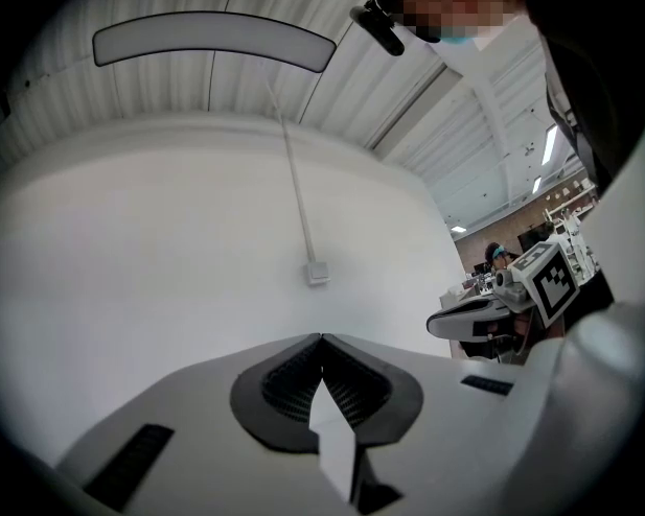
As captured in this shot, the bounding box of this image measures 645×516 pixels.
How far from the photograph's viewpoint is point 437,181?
2.16 m

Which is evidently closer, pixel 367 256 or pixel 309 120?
pixel 367 256

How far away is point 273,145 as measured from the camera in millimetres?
816

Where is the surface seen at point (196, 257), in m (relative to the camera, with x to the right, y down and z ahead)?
(-0.427, -0.001, 0.451)

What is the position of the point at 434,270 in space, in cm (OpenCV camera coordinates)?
(90.4, 9.8, 112.4)

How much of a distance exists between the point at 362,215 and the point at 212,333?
91.3 cm

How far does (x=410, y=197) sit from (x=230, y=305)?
5.614 feet

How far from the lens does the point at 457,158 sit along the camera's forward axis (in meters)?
1.67

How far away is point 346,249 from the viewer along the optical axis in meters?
0.76

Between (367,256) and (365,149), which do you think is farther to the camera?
(365,149)

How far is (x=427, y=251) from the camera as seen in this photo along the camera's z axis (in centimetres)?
116.8

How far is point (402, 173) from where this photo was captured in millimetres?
1642

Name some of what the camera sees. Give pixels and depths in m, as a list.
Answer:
- small wall box (318, 271): 0.591 m

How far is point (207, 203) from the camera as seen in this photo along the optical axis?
53.0 cm

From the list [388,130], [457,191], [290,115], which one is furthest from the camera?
[457,191]

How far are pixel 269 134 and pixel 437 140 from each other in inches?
76.02

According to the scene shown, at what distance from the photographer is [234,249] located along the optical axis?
20.65 inches

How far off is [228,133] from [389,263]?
4.021ft
